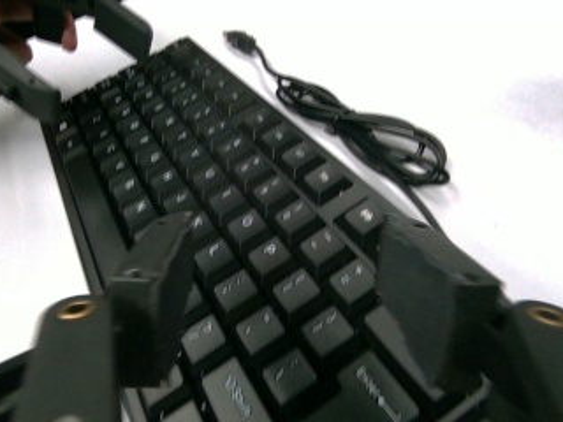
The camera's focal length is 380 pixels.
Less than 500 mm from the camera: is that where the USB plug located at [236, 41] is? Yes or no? yes
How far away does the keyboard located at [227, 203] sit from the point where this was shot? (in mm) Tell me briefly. The camera sees the keyboard located at [227, 203] at a depth of 174 mm.
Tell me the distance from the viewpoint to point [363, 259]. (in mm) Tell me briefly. Along the camera's viewing axis, point [363, 259] is 148 mm out.
